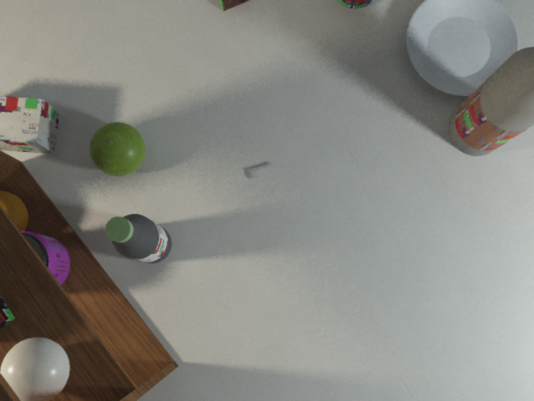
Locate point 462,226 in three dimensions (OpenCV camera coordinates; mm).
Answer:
(305, 41, 990)

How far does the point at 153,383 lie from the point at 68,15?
2.040 feet

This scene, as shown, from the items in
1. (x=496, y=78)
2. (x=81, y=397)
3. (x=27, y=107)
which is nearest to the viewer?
(x=81, y=397)

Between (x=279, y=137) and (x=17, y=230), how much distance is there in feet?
1.468

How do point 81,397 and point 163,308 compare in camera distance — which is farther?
point 163,308

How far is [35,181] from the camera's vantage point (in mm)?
993

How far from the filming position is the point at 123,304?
96.4cm

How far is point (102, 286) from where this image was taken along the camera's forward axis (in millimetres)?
968

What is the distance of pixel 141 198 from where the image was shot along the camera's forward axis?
0.997m

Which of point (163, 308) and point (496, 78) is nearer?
point (496, 78)

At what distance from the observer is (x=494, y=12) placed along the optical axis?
1.023 metres

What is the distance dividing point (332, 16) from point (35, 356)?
0.701 m

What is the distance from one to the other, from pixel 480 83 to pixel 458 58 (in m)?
0.057

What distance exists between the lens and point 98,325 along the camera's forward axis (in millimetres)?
959

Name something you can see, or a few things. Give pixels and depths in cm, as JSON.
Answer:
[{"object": "plate", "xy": [460, 43], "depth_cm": 103.0}]

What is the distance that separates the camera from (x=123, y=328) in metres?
0.959

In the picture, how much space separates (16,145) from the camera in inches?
37.96

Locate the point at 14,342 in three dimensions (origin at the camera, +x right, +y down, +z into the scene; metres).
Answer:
(-0.274, 0.153, 0.689)
